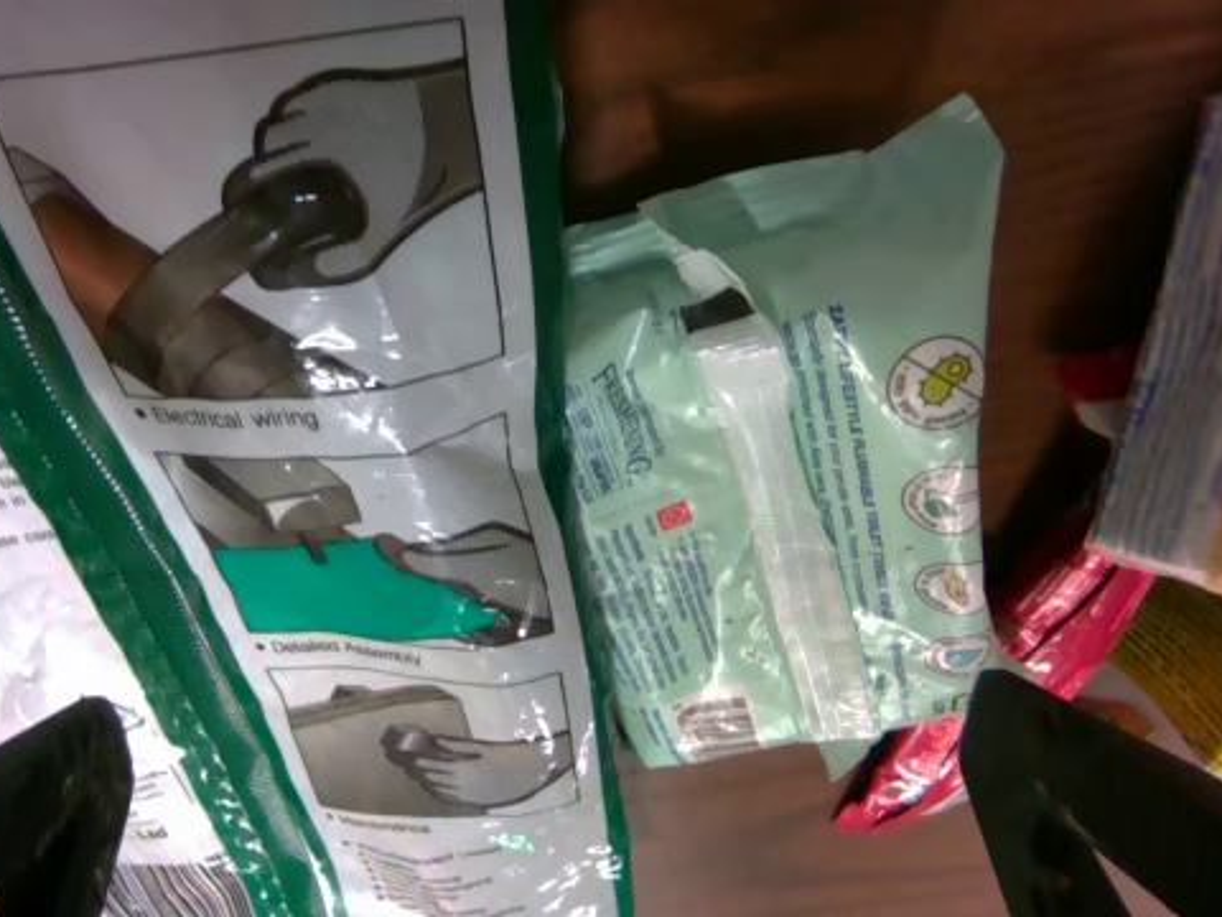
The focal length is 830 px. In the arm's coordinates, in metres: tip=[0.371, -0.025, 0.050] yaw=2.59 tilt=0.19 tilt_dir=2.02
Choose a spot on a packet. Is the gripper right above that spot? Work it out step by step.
Packet: pixel (136, 457)
Where the gripper would land: (493, 585)
Error right in the picture ≈ -0.048 m
Error up in the picture ≈ 0.020 m
Picture right, in the arm's axes = (cos(yaw), sin(yaw)) = (cos(2.59), sin(2.59)) = (-0.852, 0.524)
Picture up, in the arm's axes = (-sin(yaw), cos(yaw)) = (-0.524, -0.852)
Move = error right × picture right + error up × picture up = -0.048 × (-0.852, 0.524) + 0.020 × (-0.524, -0.852) = (0.030, -0.042) m
New position = tip + move = (0.371, -0.025) + (0.030, -0.042) = (0.401, -0.067) m
Length of the move = √(0.030² + (-0.042)²) = 0.052 m
Lined up (within 0.02 m)? 0.052 ≥ 0.02, so no
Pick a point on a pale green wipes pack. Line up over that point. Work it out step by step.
Pale green wipes pack: pixel (780, 301)
Where the gripper would land: (493, 585)
Error right in the picture ≈ 0.040 m
Error up in the picture ≈ 0.041 m
Picture right, in the arm's axes = (cos(yaw), sin(yaw)) = (cos(2.59), sin(2.59)) = (-0.852, 0.524)
Picture up, in the arm's axes = (-sin(yaw), cos(yaw)) = (-0.524, -0.852)
Move = error right × picture right + error up × picture up = 0.040 × (-0.852, 0.524) + 0.041 × (-0.524, -0.852) = (-0.056, -0.014) m
New position = tip + move = (0.371, -0.025) + (-0.056, -0.014) = (0.315, -0.039) m
Length of the move = √((-0.056)² + (-0.014)²) = 0.058 m
Lined up to begin with (within 0.02 m)? 0.058 ≥ 0.02, so no
